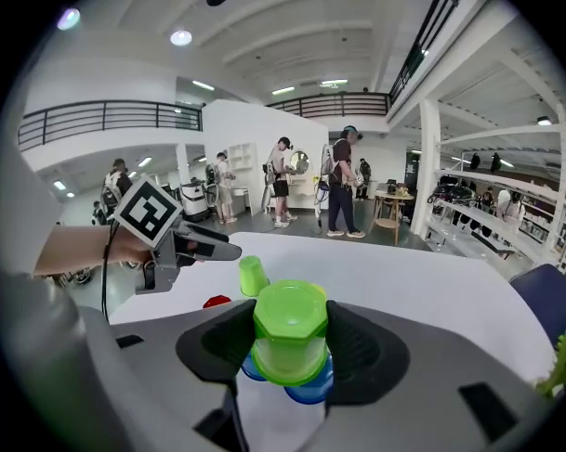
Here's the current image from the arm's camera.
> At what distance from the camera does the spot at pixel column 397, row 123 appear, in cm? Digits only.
258.2
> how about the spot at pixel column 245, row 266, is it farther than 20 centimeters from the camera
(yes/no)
yes
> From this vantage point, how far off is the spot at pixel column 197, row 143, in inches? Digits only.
153.0
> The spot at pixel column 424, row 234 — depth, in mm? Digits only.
1842
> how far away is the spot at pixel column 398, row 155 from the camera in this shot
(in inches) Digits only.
162.1
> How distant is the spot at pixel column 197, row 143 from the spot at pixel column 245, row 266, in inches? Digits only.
208.2
